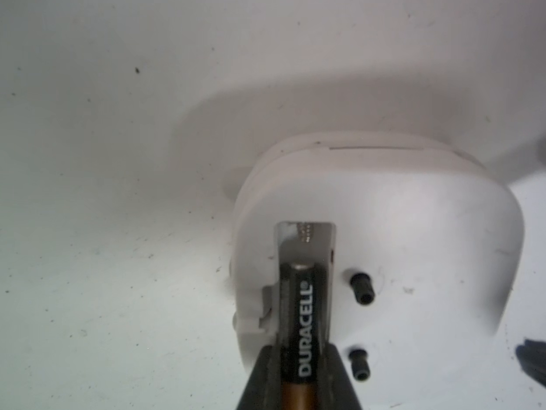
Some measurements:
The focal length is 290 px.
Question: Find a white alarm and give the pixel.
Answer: <410, 242>

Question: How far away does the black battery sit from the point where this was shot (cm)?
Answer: approx. 8.8 cm

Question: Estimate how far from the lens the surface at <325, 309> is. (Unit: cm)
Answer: approx. 9.1 cm

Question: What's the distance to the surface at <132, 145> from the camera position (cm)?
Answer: approx. 11.1 cm

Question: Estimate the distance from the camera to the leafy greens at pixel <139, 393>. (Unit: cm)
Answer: not in this picture

